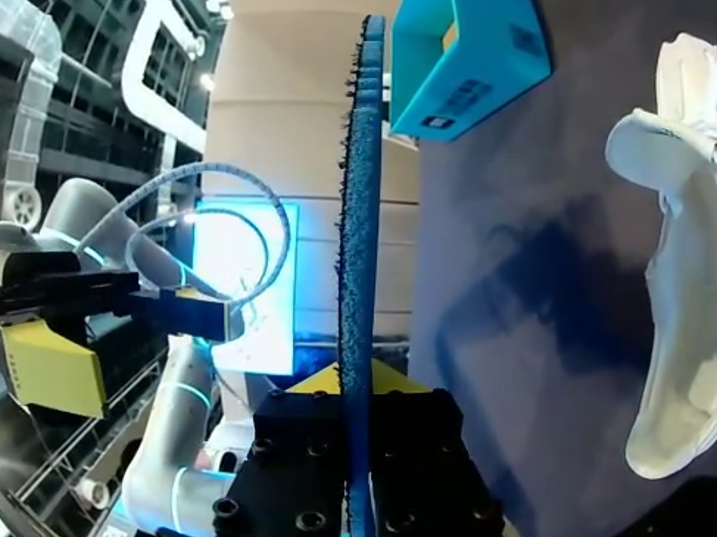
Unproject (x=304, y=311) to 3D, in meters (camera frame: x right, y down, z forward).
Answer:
(-0.363, 0.287, 2.044)

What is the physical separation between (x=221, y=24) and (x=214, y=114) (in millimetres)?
4858

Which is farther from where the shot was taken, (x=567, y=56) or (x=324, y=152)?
(x=324, y=152)

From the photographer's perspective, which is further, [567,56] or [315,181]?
[315,181]

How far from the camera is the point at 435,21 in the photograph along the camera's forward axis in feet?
1.752

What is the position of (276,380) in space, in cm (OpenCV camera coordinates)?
(-53.3, 73.4, 188.4)

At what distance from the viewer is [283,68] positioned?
5.668 ft

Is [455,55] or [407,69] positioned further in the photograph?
[407,69]

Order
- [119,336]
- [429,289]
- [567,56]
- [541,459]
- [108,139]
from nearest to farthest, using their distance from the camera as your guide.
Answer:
[567,56] → [541,459] → [429,289] → [108,139] → [119,336]

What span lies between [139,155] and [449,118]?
230.20 inches

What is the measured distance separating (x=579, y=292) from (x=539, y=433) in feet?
0.634

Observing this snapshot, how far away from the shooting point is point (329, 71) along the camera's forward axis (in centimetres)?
177.1

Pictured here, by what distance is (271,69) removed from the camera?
1720mm

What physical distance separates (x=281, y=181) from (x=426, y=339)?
1469mm

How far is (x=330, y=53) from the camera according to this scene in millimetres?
1746

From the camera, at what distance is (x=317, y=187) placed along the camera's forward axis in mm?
1915

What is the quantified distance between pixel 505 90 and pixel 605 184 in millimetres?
215

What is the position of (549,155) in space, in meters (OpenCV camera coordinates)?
(0.244, -0.140, 0.321)

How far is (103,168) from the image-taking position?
3427 millimetres

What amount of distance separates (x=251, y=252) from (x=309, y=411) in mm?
1768

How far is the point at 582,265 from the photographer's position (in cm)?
27.7

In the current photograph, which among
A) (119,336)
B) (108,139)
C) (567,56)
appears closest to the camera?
(567,56)

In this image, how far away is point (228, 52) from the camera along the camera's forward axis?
1.651m
